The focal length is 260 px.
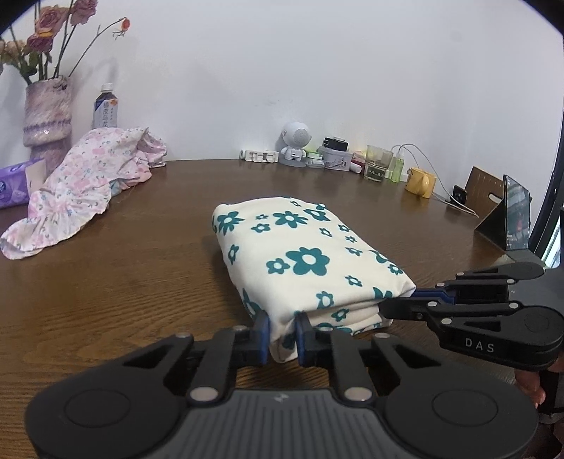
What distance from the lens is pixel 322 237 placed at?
0.689ft

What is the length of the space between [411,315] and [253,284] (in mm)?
118

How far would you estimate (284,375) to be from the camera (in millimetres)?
164

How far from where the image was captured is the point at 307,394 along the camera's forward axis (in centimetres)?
6.1

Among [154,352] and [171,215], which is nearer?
[154,352]

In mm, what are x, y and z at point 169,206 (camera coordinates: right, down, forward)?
(-167, -74, 362)

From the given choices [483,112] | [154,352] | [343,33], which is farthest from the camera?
[483,112]

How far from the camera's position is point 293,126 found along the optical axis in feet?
2.274

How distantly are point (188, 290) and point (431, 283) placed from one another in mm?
285

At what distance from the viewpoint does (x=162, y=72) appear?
1.613 feet

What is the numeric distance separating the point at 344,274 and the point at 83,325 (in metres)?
0.202

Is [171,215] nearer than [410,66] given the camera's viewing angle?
Yes

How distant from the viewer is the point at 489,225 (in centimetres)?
53.3

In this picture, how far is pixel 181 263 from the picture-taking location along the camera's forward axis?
0.249m

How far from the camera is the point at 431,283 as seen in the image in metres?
0.298

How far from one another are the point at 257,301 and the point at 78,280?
18.2 cm

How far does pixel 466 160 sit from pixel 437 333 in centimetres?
154.0

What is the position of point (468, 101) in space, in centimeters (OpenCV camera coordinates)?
(105.1, -87.4, 100.5)

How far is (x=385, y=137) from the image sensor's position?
36.02 inches

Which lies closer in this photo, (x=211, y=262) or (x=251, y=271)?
(x=251, y=271)

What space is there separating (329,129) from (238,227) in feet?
2.421

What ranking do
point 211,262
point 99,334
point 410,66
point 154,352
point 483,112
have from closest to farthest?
point 154,352
point 99,334
point 211,262
point 410,66
point 483,112

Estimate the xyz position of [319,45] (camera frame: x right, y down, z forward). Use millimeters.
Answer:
(117, -650, 614)
